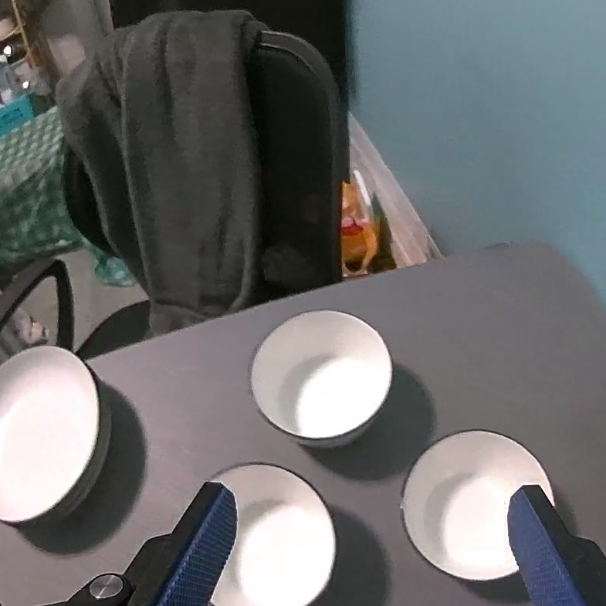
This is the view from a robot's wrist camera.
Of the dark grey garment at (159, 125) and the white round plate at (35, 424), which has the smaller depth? white round plate
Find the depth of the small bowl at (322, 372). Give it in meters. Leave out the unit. 0.403
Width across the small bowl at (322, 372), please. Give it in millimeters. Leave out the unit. 106
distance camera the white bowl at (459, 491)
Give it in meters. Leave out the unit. 0.352
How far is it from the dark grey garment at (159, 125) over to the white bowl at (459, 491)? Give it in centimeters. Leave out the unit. 49.1
